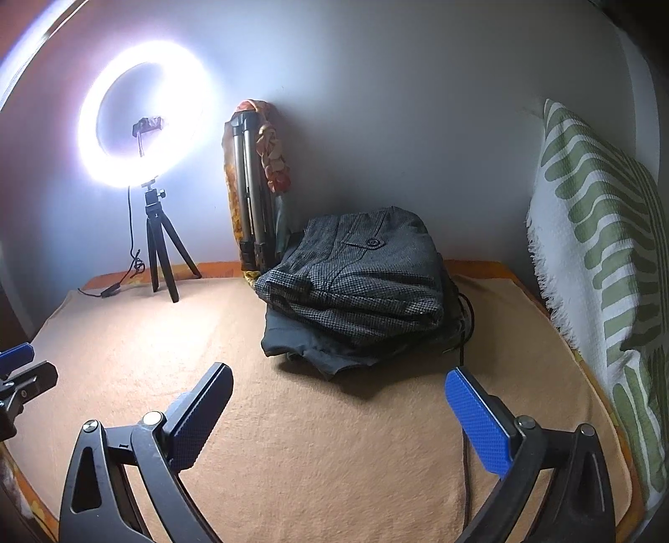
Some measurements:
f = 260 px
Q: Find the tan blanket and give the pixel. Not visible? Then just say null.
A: (292,439)
